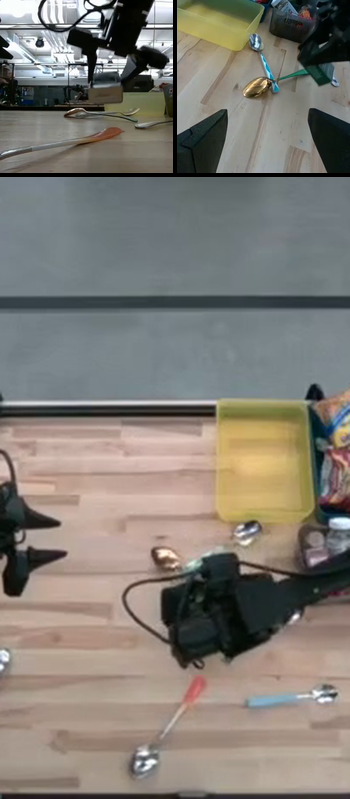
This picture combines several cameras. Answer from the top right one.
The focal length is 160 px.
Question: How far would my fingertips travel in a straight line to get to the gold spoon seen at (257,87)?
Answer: roughly 0.21 m

